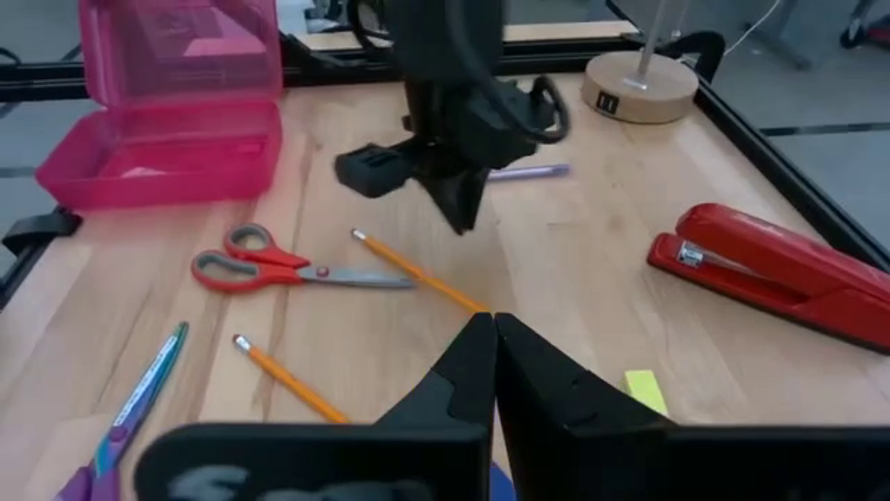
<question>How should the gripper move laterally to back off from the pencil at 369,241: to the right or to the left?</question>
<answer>right</answer>
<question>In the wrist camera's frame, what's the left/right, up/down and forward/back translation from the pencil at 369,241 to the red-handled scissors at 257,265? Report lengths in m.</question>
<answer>left: 0.091, down: 0.021, back: 0.029</answer>
